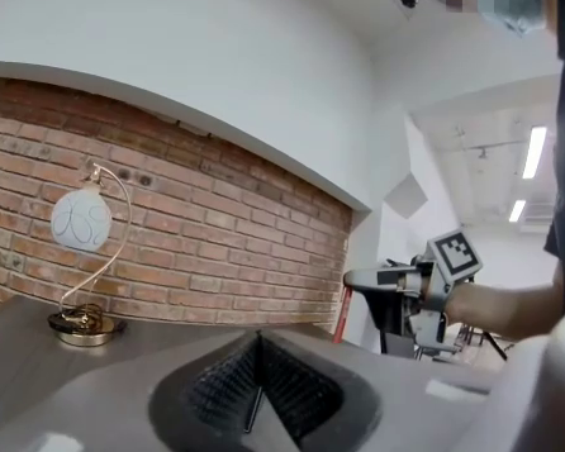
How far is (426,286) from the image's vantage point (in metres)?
0.225

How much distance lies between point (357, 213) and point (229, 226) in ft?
2.590

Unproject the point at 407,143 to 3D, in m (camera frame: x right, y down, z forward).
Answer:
(0.704, -0.460, 0.968)

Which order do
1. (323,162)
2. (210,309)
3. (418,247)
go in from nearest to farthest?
(210,309) → (323,162) → (418,247)

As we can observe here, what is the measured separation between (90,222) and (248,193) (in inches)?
21.45

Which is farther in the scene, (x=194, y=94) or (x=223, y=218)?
(x=223, y=218)

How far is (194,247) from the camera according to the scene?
593 mm

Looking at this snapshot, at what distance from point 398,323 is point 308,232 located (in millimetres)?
684

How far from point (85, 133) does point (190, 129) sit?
35.5cm

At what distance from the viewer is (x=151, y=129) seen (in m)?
0.514

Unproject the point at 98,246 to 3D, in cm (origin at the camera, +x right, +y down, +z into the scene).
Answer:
(-37.8, 3.7, 28.5)

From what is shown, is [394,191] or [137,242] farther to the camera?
[394,191]

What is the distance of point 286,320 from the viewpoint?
824 mm

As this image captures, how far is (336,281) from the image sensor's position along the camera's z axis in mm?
1052

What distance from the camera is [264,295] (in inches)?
29.72

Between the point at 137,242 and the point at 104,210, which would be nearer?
the point at 104,210

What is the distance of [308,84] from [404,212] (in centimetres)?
94.2

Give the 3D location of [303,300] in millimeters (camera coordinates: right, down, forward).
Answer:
(108, 360, 891)

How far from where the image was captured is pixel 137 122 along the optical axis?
19.02 inches

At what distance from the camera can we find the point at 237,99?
57.1 centimetres

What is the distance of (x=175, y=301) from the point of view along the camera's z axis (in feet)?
1.766

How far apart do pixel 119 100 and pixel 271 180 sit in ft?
2.119

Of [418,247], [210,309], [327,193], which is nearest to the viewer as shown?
[210,309]
